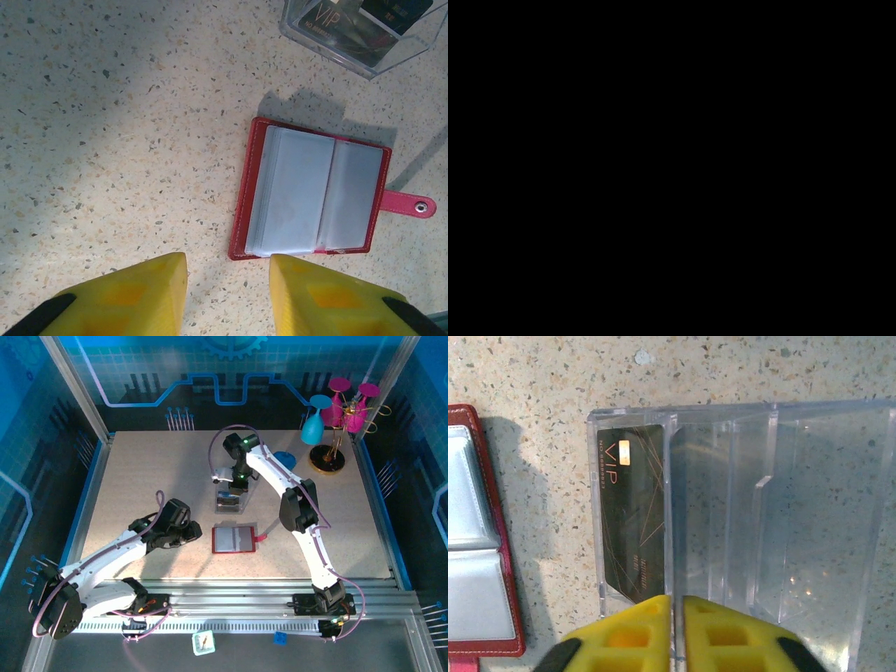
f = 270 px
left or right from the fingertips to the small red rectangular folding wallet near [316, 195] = Right.
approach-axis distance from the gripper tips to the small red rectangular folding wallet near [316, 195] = 4.5 in.
